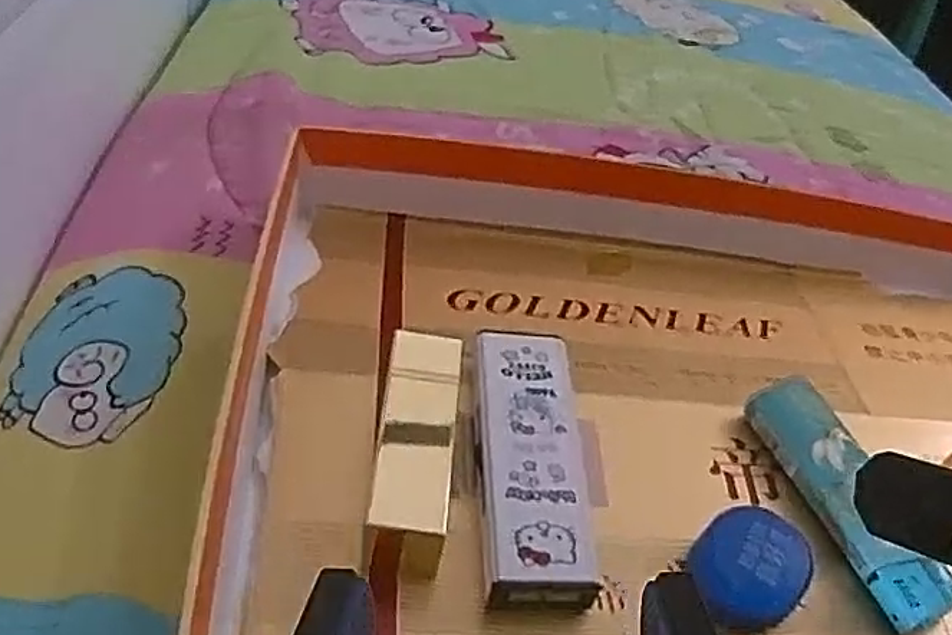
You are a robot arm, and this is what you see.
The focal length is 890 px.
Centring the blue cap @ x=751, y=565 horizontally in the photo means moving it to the left.
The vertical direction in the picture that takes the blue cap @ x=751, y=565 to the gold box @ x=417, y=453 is up.
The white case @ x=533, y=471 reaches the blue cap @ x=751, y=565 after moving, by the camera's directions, 5.2 centimetres right, 2.2 centimetres down and 1.0 centimetres back.
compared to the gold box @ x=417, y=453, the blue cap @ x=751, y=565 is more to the right in this shot.
